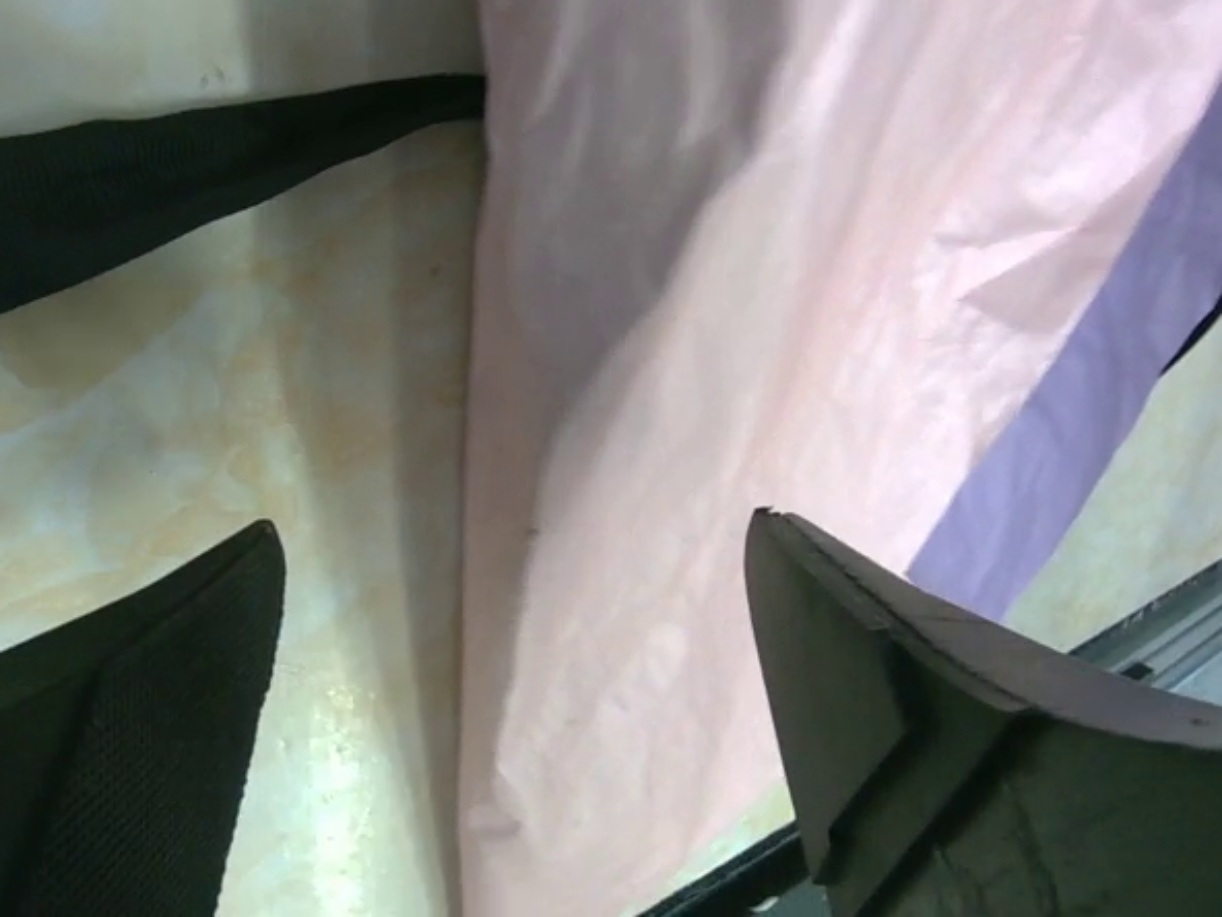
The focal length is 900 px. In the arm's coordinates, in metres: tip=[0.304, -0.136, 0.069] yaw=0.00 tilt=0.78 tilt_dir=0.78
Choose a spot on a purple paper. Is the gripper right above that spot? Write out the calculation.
Purple paper: at (1024, 492)
Spot straight below the gripper: (386, 443)
Error right in the image ≈ 0.290 m
Error up in the image ≈ -0.087 m
Image right, in the arm's axes = (cos(yaw), sin(yaw)) = (cos(0.00), sin(0.00)) = (1.000, 0.000)
Image up, in the arm's axes = (-sin(yaw), cos(yaw)) = (0.000, 1.000)
Move = error right * image right + error up * image up = 0.290 * (1.000, 0.000) + (-0.087) * (0.000, 1.000) = (0.290, -0.087) m
Goal = tip + move = (0.304, -0.136) + (0.290, -0.087) = (0.594, -0.223) m
Length of the move = sqrt(0.290^2 + (-0.087)^2) = 0.303 m
Lined up (within 0.02 m)? 0.303 >= 0.02, so no
